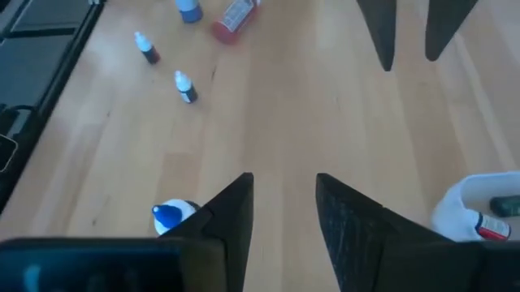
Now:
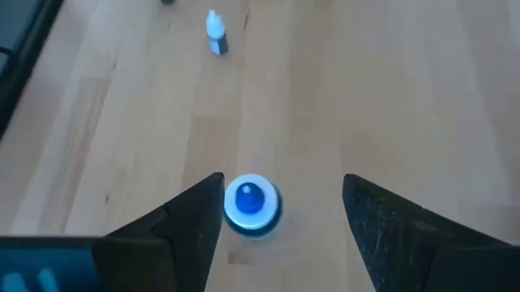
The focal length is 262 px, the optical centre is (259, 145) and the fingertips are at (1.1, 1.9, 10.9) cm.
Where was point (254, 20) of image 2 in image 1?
[220, 75]
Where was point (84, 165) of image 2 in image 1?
[80, 194]
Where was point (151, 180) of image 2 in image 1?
[129, 206]
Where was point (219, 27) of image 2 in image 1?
[186, 83]
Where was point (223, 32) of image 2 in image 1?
[190, 85]
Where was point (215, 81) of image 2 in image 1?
[185, 124]
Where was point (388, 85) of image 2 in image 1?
[326, 123]
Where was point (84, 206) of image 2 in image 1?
[76, 228]
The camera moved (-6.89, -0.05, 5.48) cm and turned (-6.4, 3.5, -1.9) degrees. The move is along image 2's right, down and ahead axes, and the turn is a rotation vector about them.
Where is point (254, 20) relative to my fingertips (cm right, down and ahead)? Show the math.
Same point in image 1: (220, 75)
Lens distortion: small
Corrected for the turn = (220, 75) rotated by (6.4, -3.5, 1.9) degrees = (205, 40)
Disparity in x = 205 - 254 = -49 px
Pixels from centre = 205 - 259 = -54 px
Depth = (focal length * move right - pixels from centre * move ahead) / disparity = (262 * (-6.89) - (-54) * 5.48) / (-49) = (-1805.18 - (-295.92)) / (-49) = -1509.26 / (-49) = 30.8 cm
Right of the camera = (x - centre x) * depth / focal length = (254 - 259) * 30.8 / 262 = -0.6 cm
Down from the camera = (y - centre y) * depth / focal length = (20 - 145) * 30.8 / 262 = -14.7 cm
From the fingertips = (right, down, depth) - fingertips = (-0.6, -14.7, 30.8) - (1.1, 1.9, 10.9) = (-1.7, -16.6, 19.9) cm
Between the fingers? no
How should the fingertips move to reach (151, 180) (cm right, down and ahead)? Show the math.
Same point in image 1: (129, 206)
Lens distortion: small
Corrected for the turn = (129, 206) rotated by (6.4, -3.5, 1.9) degrees = (110, 173)
Disparity in x = 110 - 151 = -41 px
Pixels from centre = 110 - 259 = -149 px
Depth = (focal length * move right - pixels from centre * move ahead) / disparity = (262 * (-6.89) - (-149) * 5.48) / (-41) = (-1805.18 - (-816.52)) / (-41) = -988.66 / (-41) = 24.1 cm
Right of the camera = (x - centre x) * depth / focal length = (151 - 259) * 24.1 / 262 = -9.9 cm
Down from the camera = (y - centre y) * depth / focal length = (180 - 145) * 24.1 / 262 = 3.2 cm
From the fingertips = (right, down, depth) - fingertips = (-9.9, 3.2, 24.1) - (1.1, 1.9, 10.9) = (-11.0, 1.3, 13.2) cm
Between the fingers? no
